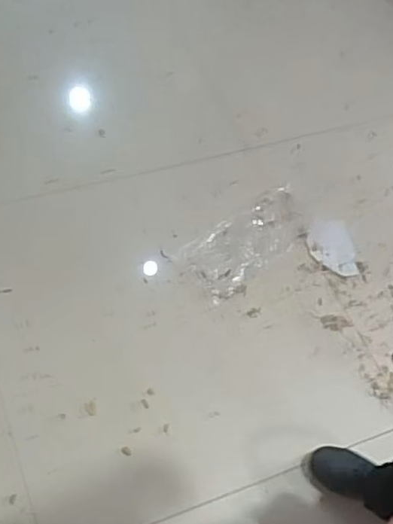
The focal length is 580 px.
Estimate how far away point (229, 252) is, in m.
1.435
